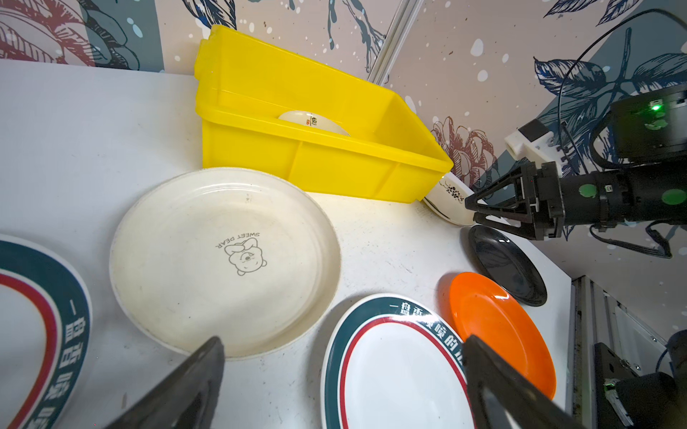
the pale plate @ (x=225, y=255) forward distance from tips along the approach axis = 14.1 cm
the pale plate @ (x=225, y=255) side relative to gripper (left/right) = Left
